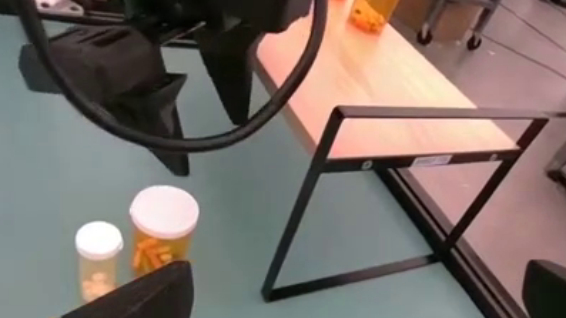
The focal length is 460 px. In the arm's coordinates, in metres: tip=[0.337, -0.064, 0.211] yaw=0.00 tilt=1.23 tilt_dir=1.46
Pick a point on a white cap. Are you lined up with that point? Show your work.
White cap: at (163, 208)
Spot straight below the gripper: below the picture
Error right in the picture ≈ -0.070 m
Error up in the picture ≈ 0.163 m
Picture right, in the arm's axes = (cos(yaw), sin(yaw)) = (cos(0.00), sin(0.00)) = (1.000, 0.000)
Picture up, in the arm's axes = (-sin(yaw), cos(yaw)) = (0.000, 1.000)
Move = error right × picture right + error up × picture up = -0.070 × (1.000, 0.000) + 0.163 × (0.000, 1.000) = (-0.070, 0.163) m
Target = tip + move = (0.337, -0.064) + (-0.070, 0.163) = (0.267, 0.099) m
Length of the move = √((-0.070)² + 0.163²) = 0.177 m
Lined up (within 0.02 m)? 0.177 ≥ 0.02, so no
